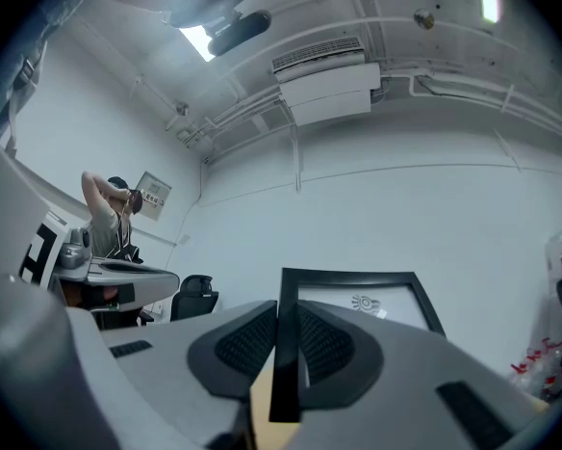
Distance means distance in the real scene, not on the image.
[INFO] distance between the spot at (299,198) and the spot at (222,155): 1.6 metres
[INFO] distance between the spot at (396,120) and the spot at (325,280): 1.9 metres
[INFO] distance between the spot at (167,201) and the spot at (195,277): 1.3 metres
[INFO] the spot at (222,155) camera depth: 2.1 metres
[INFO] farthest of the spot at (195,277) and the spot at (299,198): The spot at (299,198)
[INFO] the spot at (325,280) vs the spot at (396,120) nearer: The spot at (325,280)
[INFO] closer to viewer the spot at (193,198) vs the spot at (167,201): The spot at (167,201)
